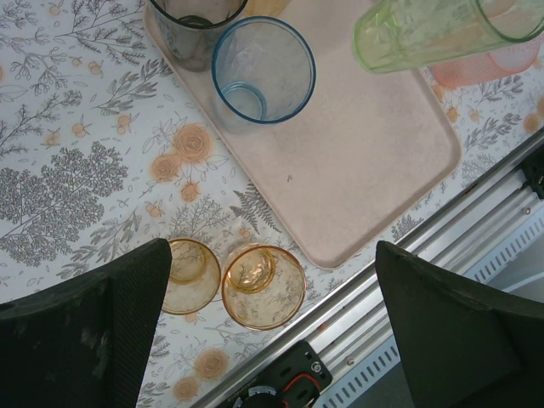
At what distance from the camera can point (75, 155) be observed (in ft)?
1.176

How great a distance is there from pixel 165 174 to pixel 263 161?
116 mm

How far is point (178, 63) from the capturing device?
363 mm

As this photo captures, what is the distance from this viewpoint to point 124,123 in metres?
0.368

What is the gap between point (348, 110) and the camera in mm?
425

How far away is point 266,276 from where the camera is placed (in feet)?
1.346

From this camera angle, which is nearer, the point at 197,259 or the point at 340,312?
the point at 197,259

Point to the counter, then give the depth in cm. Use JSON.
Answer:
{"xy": [68, 178], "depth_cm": 35.8}

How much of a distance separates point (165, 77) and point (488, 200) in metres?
0.476

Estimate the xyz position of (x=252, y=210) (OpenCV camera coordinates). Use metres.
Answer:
(-0.019, 0.007, 0.406)

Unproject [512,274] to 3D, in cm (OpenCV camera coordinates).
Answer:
(37.4, 10.6, 50.5)

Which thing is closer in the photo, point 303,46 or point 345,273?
point 303,46

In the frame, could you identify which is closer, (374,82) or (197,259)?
(197,259)

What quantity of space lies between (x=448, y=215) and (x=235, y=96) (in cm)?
33.8

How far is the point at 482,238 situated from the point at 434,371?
47.7 centimetres

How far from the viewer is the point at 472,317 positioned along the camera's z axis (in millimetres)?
76

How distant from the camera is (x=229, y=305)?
1.040ft

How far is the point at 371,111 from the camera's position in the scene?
1.419 feet
